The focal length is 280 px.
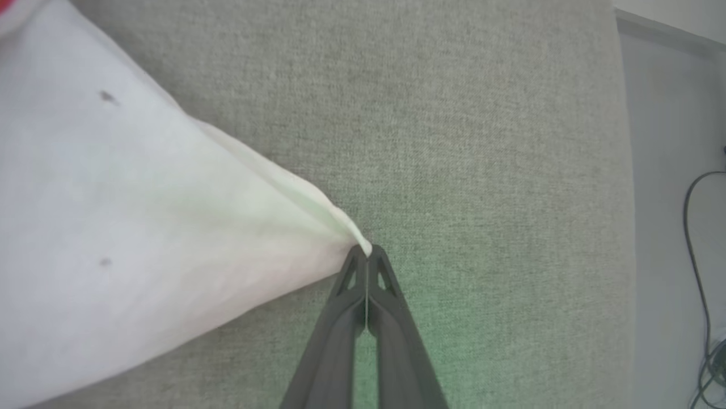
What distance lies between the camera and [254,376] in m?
0.097

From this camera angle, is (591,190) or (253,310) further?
(591,190)

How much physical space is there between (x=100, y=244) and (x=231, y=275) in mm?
38

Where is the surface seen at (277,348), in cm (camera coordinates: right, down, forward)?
(-3.0, 5.2, 9.9)

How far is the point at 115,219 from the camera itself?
81 millimetres

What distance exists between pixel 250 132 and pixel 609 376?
21.2 cm

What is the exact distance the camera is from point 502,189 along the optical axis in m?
0.130

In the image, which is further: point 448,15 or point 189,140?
point 448,15

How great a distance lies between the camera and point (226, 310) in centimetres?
9.3

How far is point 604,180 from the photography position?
145 mm

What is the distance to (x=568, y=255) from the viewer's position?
13.7 cm

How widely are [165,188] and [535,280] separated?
15.7cm

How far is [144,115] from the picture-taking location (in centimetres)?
8.5

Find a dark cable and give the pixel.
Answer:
(689, 240)

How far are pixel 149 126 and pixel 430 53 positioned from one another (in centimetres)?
11.5

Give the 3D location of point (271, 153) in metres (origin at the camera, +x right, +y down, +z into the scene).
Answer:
(-0.034, -0.019, 0.108)

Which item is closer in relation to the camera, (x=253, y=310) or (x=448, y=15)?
(x=253, y=310)

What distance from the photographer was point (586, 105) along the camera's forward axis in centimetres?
14.6
